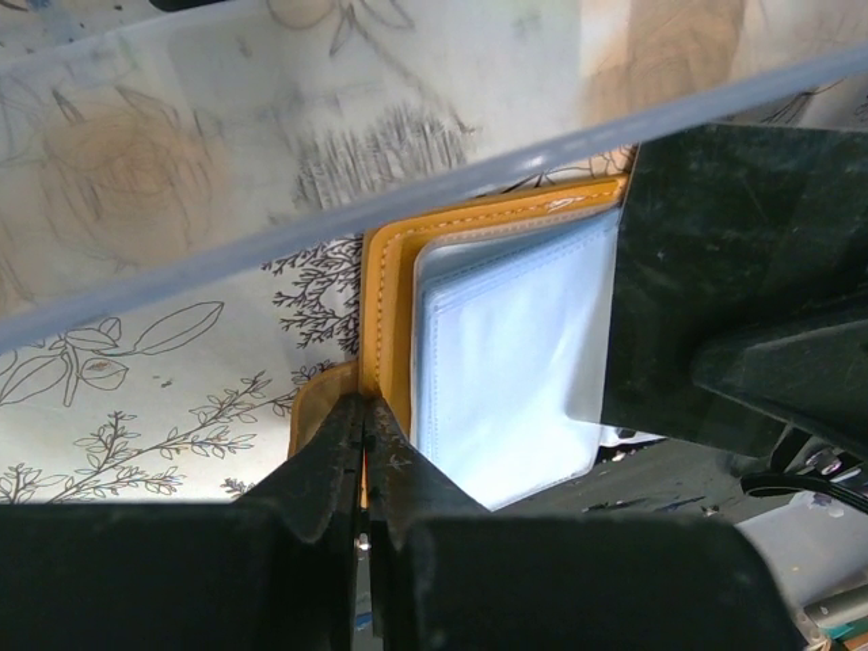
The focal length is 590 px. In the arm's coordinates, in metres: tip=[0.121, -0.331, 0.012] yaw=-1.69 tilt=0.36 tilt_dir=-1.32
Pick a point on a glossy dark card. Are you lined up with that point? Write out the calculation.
Glossy dark card: at (761, 204)
Spot straight below the gripper: (358, 397)
Error right in the picture ≈ 0.088 m
Error up in the picture ≈ 0.050 m
Picture right, in the arm's axes = (cos(yaw), sin(yaw)) = (cos(-1.69), sin(-1.69)) = (-0.119, -0.993)
Picture up, in the arm's axes = (-sin(yaw), cos(yaw)) = (0.993, -0.119)
Move = error right × picture right + error up × picture up = 0.088 × (-0.119, -0.993) + 0.050 × (0.993, -0.119) = (0.039, -0.093) m
New position = tip + move = (0.121, -0.331) + (0.039, -0.093) = (0.160, -0.424) m
Distance to move = √(0.039² + (-0.093)²) = 0.101 m
Lined up (within 0.02 m)? 0.101 ≥ 0.02, so no
